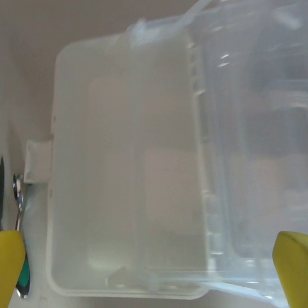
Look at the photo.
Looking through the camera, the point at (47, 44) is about 39cm away.
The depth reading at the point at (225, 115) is 30cm.
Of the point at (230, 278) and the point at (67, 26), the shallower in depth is the point at (230, 278).
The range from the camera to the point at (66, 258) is 25cm.
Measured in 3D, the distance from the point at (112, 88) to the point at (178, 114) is 10cm.
